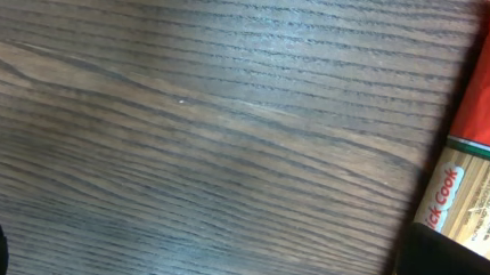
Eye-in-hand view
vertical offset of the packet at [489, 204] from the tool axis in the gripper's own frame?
3.1 centimeters down
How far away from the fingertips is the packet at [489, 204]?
~14.0 centimeters
